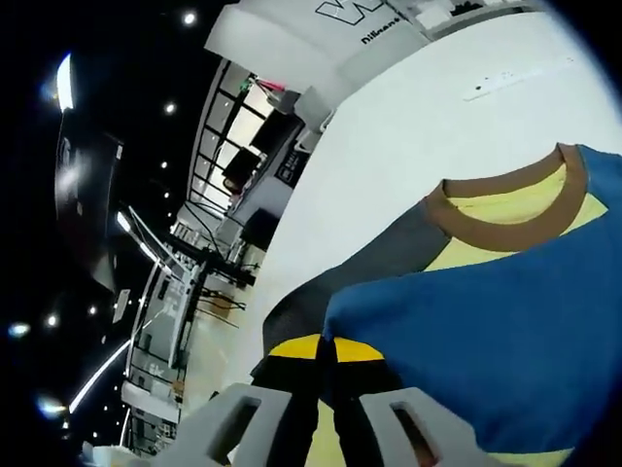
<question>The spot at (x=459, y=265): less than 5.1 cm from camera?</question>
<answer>no</answer>
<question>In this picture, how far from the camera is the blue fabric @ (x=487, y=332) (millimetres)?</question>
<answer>Somewhere near 76 mm.</answer>
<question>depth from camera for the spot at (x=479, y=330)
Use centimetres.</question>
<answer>Around 8.1 cm.</answer>
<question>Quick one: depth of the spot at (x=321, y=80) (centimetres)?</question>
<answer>Roughly 172.1 cm from the viewpoint.</answer>
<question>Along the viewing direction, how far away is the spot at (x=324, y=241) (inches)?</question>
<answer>I'd estimate 10.9 in.</answer>
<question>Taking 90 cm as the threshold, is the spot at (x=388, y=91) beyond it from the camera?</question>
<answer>no</answer>
